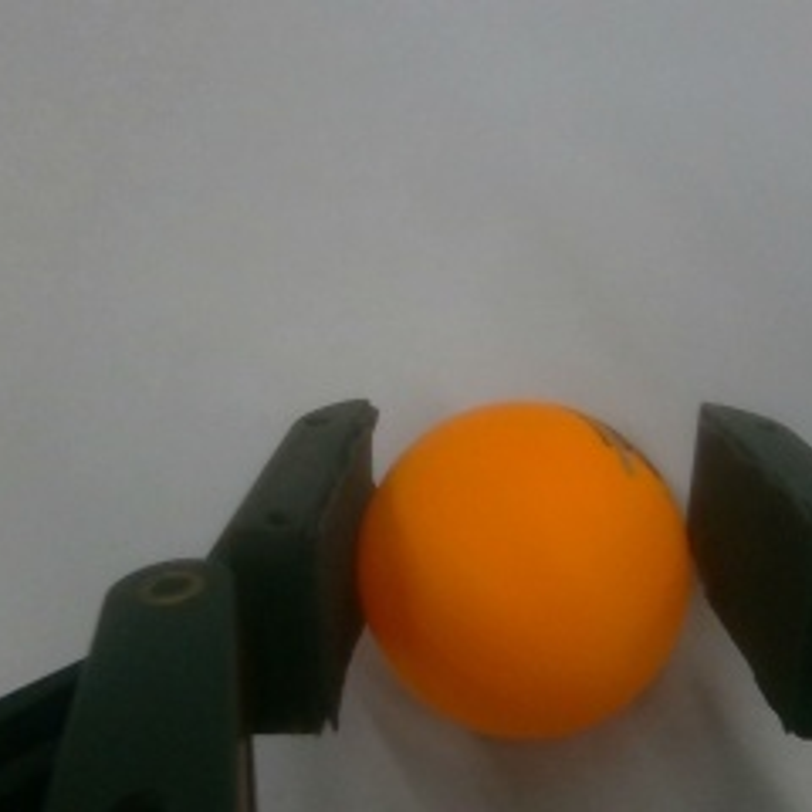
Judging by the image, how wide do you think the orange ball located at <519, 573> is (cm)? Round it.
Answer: 4 cm.
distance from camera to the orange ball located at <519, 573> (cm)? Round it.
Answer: 8 cm.
